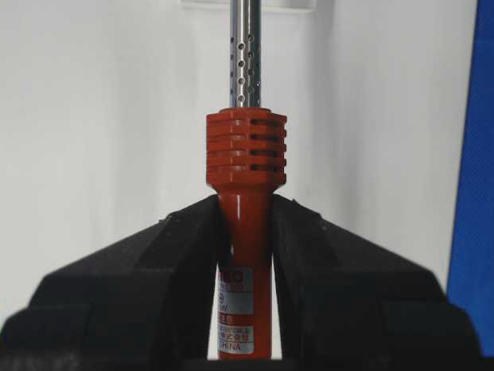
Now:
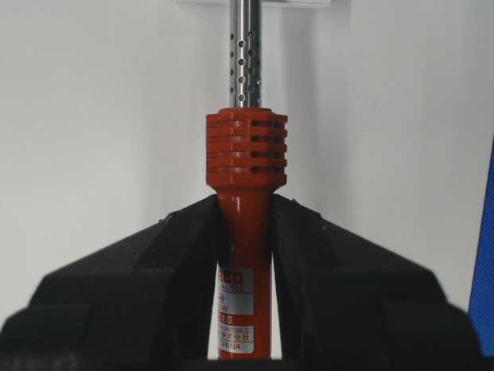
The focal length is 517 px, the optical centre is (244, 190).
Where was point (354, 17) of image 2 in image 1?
[339, 24]
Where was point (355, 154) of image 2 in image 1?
[339, 148]
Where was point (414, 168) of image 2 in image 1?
[392, 162]
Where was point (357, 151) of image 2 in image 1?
[340, 145]
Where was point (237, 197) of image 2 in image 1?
moved
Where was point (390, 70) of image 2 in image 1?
[371, 73]
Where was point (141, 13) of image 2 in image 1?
[150, 14]
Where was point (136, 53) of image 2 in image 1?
[144, 49]
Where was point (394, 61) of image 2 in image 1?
[375, 65]
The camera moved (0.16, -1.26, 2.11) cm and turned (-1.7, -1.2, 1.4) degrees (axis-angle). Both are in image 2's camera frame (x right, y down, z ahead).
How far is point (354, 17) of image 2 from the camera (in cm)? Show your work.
Same point in image 1: (339, 24)
Lens distortion: small
With the camera's turn undone = (339, 24) rotated by (1.7, 1.2, -1.4) degrees = (347, 4)
Parallax in y = 4 - 17 = -13 px
Pixels from centre = 4 - 190 = -186 px
Depth = (focal length * move down - pixels from centre * move ahead) / parallax = (517 * (-1.26) - (-186) * 2.11) / (-13) = (-651.42 - (-392.46)) / (-13) = -258.96 / (-13) = 19.9 cm
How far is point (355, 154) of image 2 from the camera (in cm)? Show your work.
Same point in image 1: (339, 148)
Lens distortion: small
With the camera's turn undone = (339, 148) rotated by (1.7, 1.2, -1.4) degrees = (349, 130)
Parallax in y = 130 - 154 = -24 px
Pixels from centre = 130 - 190 = -60 px
Depth = (focal length * move down - pixels from centre * move ahead) / parallax = (517 * (-1.26) - (-60) * 2.11) / (-24) = (-651.42 - (-126.6)) / (-24) = -524.82 / (-24) = 21.9 cm
